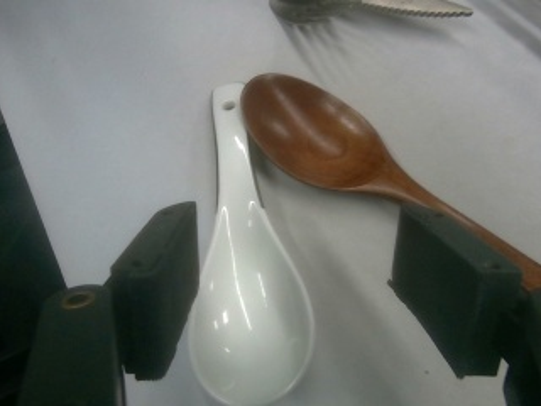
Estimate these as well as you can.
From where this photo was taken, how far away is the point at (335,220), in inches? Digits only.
5.9
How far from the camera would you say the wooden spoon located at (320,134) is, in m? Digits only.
0.145
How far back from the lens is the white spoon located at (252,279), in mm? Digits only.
134
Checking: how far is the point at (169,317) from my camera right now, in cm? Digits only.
7.4
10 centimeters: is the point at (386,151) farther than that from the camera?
yes
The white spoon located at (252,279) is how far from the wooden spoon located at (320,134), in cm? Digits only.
6.2
